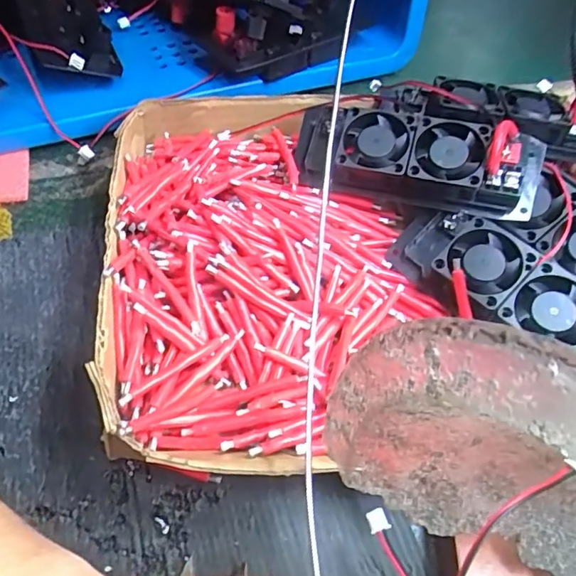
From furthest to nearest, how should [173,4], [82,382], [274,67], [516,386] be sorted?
[173,4] > [274,67] > [82,382] > [516,386]

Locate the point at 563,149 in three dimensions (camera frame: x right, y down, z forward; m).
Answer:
(0.168, -0.084, 0.319)

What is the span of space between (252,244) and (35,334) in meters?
0.126

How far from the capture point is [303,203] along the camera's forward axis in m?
0.305

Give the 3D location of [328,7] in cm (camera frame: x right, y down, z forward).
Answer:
(3.3, -22.4, 41.8)

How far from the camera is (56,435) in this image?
250 millimetres

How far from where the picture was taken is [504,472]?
190mm

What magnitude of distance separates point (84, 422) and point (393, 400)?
0.561 ft

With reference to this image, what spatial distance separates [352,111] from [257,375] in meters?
0.164

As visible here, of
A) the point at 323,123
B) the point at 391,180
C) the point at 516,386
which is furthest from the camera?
the point at 323,123

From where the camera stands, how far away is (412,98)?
0.345m

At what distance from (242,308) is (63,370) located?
0.097m

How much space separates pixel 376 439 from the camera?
6.93 inches

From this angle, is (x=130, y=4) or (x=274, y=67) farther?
(x=130, y=4)

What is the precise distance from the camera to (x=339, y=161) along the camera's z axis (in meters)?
0.297

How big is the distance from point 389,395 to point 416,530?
0.395ft

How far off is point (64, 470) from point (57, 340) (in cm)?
7.0

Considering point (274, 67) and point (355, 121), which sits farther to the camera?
point (274, 67)

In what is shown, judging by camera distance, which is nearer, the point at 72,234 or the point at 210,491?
the point at 210,491

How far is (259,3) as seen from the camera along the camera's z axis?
1.153 feet

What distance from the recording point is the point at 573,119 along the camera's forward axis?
31.6cm

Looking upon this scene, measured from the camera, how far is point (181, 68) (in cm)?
40.6

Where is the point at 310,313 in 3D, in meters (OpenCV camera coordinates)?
(0.012, 0.013, 0.269)
